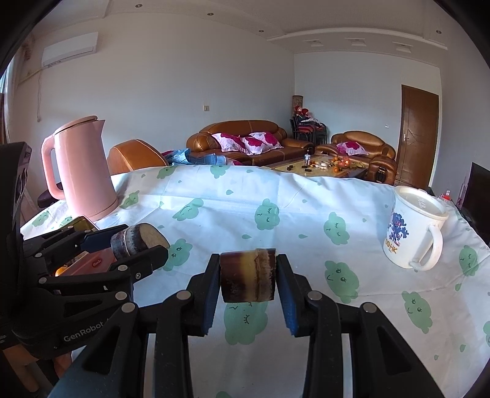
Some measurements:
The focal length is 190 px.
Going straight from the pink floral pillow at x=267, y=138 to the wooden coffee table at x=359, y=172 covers 162.6 cm.
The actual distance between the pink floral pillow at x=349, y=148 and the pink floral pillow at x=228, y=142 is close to 207.6 cm.
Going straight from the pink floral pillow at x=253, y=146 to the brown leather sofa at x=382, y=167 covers 210.8 cm.
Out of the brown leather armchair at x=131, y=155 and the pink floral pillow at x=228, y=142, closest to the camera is the brown leather armchair.
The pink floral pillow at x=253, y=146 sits 256.1 cm from the camera.
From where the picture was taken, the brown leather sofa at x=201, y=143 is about 237.5 cm away.
